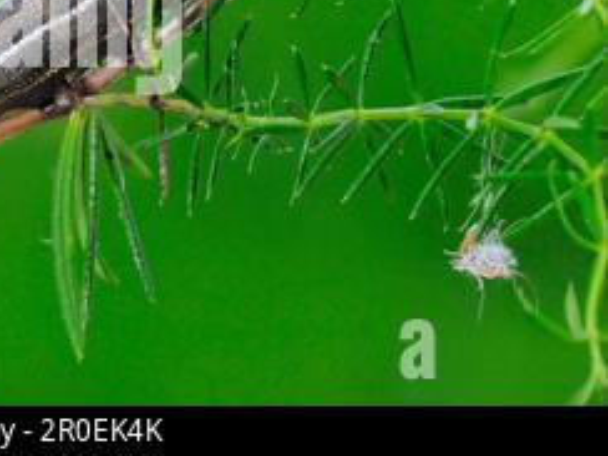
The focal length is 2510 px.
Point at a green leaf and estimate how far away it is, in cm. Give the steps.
Position in the image: (68, 232)
Endpoints: (68, 118), (78, 360)
Apparent span = √((78 − 68)² + (360 − 118)²) = 242 px
Actual span ≈ 1.6 cm
Depth = focal length × actual span ÷ apparent span = 2510 × 1.6 ÷ 242 = 16.6 cm
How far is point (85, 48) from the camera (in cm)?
18.8
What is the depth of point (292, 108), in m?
0.171
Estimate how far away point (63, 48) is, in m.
0.187
